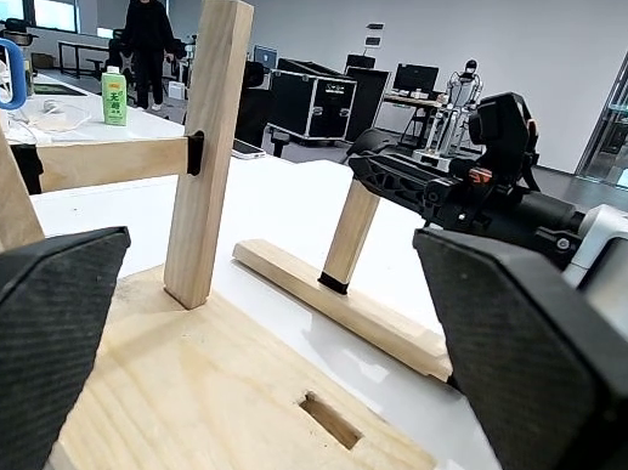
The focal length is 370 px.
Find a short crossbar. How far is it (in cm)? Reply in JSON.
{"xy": [350, 237], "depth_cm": 30.9}
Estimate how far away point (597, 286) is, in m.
0.19
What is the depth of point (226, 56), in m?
0.24
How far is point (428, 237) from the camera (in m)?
0.09
